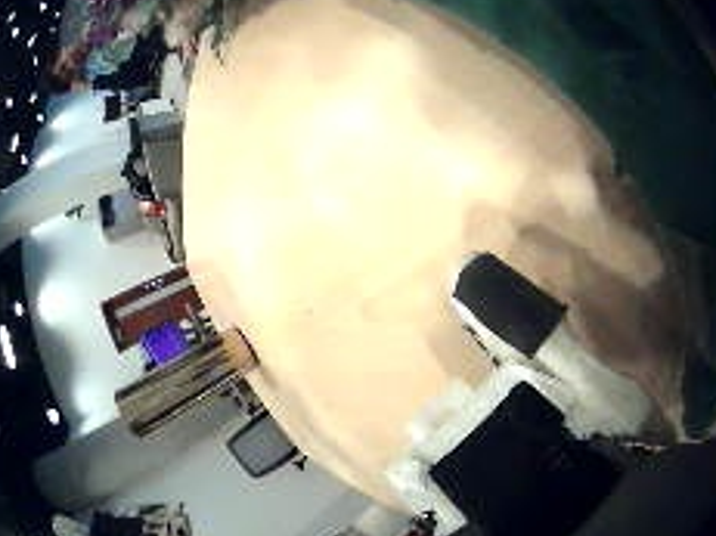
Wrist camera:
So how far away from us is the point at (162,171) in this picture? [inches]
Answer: Around 78.5 in
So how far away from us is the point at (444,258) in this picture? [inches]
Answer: Around 3.8 in
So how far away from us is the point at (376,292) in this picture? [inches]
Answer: Around 5.2 in
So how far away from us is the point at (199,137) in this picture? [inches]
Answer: Around 9.2 in
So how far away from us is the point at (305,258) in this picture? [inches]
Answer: Around 6.6 in
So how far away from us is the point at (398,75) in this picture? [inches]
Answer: Around 3.1 in
